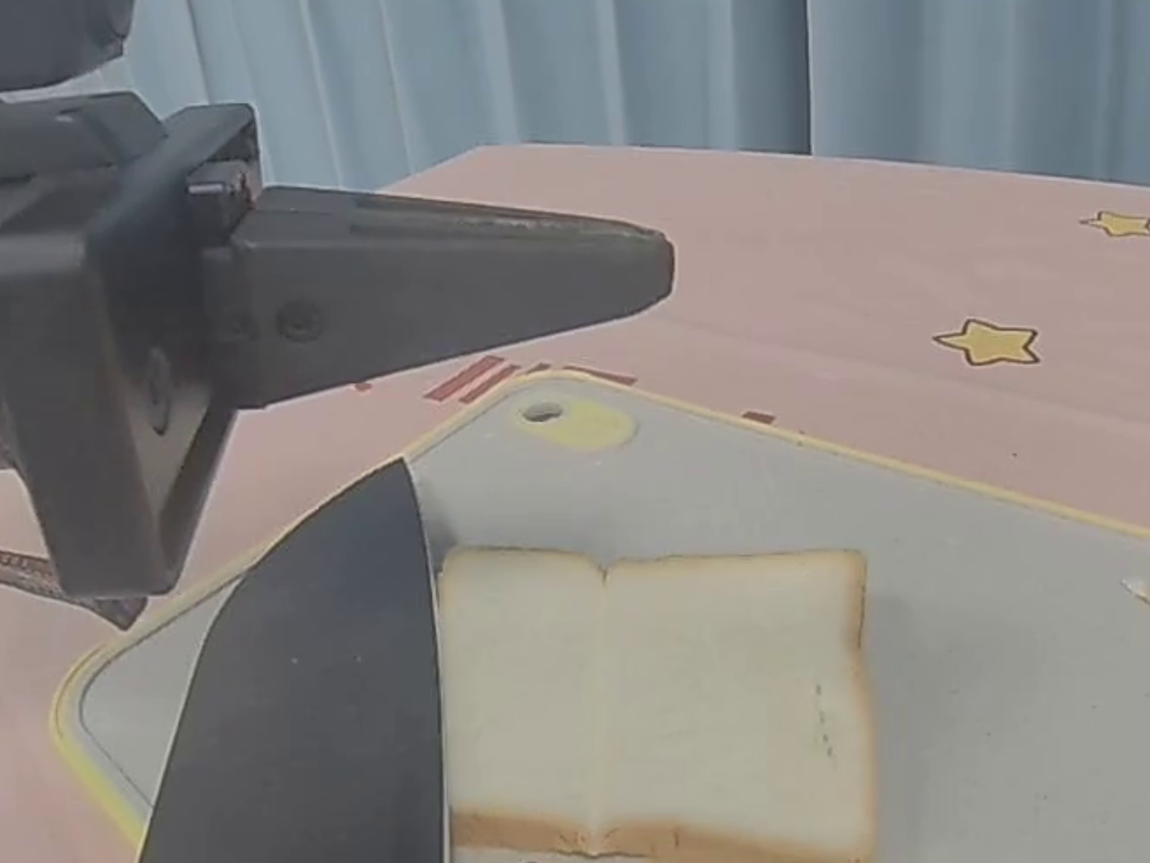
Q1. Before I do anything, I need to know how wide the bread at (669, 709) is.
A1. approx. 8.3 centimeters

